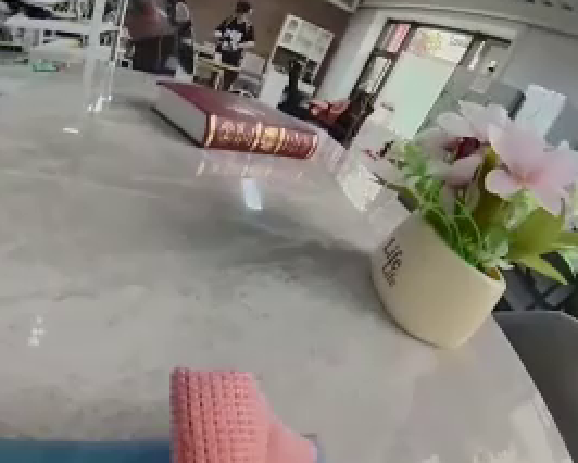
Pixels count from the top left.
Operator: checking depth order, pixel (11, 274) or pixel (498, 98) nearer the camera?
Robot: pixel (11, 274)
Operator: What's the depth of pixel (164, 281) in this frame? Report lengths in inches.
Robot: 8
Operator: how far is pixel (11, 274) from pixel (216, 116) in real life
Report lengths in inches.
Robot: 13
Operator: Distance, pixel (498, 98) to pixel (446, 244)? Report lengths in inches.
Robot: 131
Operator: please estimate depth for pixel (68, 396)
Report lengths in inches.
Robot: 4
